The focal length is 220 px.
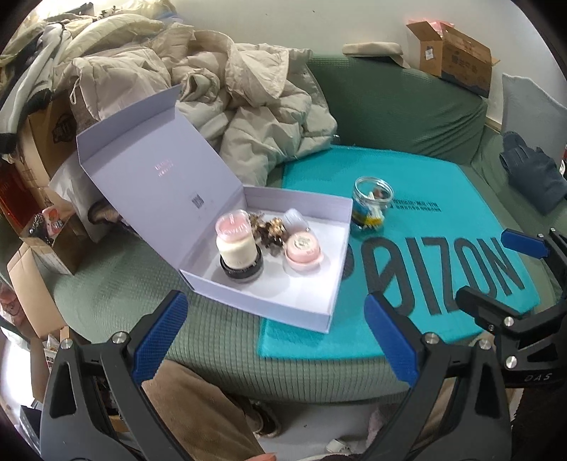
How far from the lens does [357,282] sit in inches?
12.43

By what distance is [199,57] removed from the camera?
40.6 cm

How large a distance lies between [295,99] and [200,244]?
438 millimetres

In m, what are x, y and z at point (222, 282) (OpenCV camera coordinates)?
(-0.087, 0.088, 0.333)

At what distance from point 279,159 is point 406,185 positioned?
1.121 feet

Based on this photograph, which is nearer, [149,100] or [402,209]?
[149,100]

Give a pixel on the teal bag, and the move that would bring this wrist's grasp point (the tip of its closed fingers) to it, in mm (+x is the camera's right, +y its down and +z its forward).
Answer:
(443, 248), offset (336, 9, 213)

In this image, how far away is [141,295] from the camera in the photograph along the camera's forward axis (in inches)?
12.38

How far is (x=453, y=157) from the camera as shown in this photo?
644mm

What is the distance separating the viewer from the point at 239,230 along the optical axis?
0.28m

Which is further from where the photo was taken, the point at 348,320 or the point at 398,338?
the point at 348,320

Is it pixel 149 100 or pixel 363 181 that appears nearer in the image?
pixel 149 100

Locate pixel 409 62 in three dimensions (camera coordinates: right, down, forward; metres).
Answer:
(0.526, -0.652, 0.556)

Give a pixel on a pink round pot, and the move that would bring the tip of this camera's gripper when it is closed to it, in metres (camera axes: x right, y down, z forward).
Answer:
[304, 252], offset (0.039, 0.001, 0.180)

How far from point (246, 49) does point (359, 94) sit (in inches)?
15.14

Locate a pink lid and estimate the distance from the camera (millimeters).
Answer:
[233, 225], 292 millimeters

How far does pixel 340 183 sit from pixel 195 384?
1.659ft

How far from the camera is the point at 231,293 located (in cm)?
26.7

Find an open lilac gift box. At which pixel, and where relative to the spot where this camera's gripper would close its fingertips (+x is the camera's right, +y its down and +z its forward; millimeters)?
(301, 312), offset (29, 63, 106)

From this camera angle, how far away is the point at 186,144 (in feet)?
1.13

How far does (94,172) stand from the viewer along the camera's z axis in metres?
0.22
